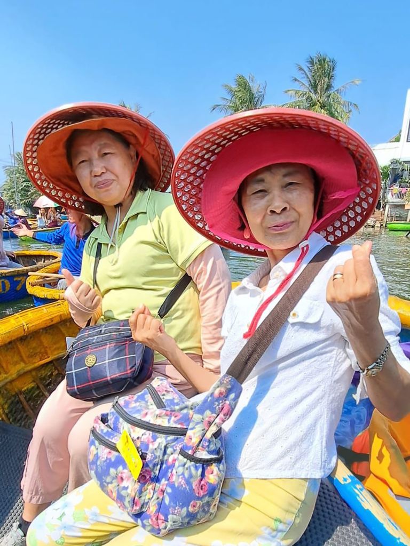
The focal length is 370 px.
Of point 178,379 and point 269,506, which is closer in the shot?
point 269,506

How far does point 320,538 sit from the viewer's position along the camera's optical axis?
1.11 m

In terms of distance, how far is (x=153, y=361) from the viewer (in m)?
1.42

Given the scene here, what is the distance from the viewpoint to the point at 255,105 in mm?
25922

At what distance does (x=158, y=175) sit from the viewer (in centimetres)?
179

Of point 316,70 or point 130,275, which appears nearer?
point 130,275

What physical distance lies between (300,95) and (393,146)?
26.7ft

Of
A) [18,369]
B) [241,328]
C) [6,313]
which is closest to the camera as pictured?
[241,328]

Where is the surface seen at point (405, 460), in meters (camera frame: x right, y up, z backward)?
(0.88, -0.82, -1.62)

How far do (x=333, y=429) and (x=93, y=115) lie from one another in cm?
148

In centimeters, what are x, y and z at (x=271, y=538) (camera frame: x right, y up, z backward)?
(16, -64, -89)

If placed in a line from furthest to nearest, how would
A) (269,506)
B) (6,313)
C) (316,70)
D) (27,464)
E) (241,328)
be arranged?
(316,70) → (6,313) → (27,464) → (241,328) → (269,506)

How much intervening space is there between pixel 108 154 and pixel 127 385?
3.01ft

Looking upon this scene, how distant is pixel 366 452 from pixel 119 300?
4.61ft

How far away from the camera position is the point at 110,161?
1.51 metres

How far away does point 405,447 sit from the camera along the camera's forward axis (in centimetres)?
165

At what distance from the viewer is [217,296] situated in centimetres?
145

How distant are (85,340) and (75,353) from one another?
0.06m

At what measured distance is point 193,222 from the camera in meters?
1.40

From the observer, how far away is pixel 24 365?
7.27 feet

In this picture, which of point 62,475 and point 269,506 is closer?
point 269,506

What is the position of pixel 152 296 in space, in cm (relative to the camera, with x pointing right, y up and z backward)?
(-21, -9, -147)

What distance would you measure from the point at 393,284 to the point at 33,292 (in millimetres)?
7899
